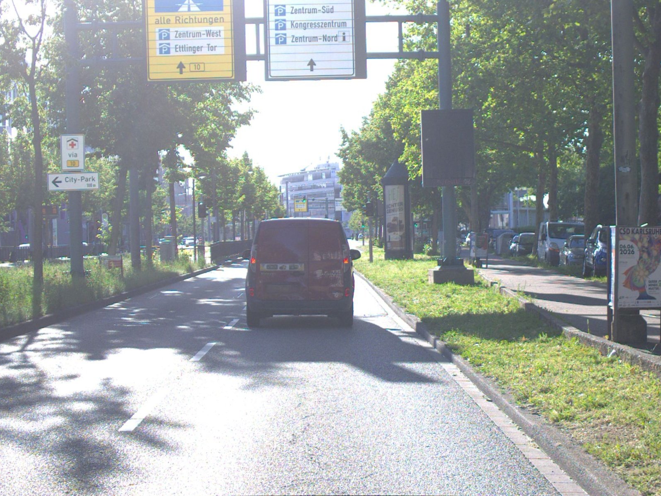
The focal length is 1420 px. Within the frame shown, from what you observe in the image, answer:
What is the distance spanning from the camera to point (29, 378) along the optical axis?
50.2 ft

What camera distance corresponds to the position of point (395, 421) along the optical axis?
37.7ft

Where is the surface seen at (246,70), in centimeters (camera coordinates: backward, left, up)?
(-3517, 210, 439)

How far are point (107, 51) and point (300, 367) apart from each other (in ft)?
77.4

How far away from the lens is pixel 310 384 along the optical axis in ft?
47.8

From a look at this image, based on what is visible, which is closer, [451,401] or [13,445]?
[13,445]

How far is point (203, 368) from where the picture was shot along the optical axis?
16184 mm

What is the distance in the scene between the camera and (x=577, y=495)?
27.5 feet

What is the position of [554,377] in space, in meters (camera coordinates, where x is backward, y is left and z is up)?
(-13.29, -2.11, -1.21)

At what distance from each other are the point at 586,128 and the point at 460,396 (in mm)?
45188

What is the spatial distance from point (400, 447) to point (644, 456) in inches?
78.0

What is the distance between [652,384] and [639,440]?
10.0ft

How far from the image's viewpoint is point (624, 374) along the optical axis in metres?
13.3

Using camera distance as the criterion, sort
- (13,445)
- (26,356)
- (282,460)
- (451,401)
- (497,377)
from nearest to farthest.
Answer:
1. (282,460)
2. (13,445)
3. (451,401)
4. (497,377)
5. (26,356)

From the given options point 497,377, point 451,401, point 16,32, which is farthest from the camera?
point 16,32

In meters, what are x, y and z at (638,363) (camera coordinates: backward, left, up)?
(-13.31, -2.90, -1.08)

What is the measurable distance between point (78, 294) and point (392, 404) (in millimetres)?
14055

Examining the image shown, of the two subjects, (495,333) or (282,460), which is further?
(495,333)

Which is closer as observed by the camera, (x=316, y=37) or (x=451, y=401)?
(x=451, y=401)

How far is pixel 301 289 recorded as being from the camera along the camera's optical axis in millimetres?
22078

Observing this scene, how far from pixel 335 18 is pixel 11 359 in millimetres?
19220

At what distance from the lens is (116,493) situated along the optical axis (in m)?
8.44

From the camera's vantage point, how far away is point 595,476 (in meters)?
8.44
